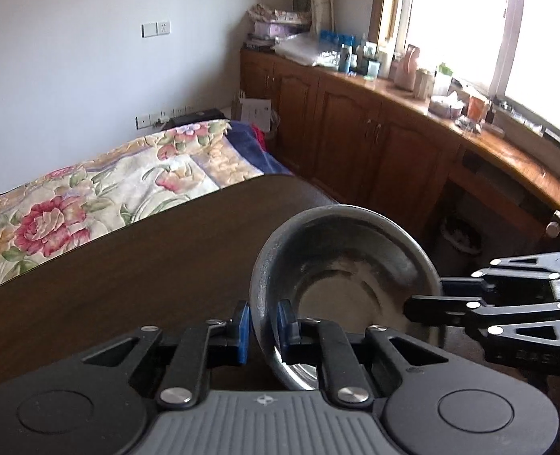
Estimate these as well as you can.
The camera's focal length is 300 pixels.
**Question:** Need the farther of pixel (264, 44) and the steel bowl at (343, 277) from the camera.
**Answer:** pixel (264, 44)

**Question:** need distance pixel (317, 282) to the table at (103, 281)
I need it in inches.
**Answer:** 6

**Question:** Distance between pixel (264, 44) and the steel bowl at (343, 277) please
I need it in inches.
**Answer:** 69

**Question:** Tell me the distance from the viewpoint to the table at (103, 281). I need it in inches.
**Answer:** 8

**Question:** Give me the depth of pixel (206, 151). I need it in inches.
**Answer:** 40

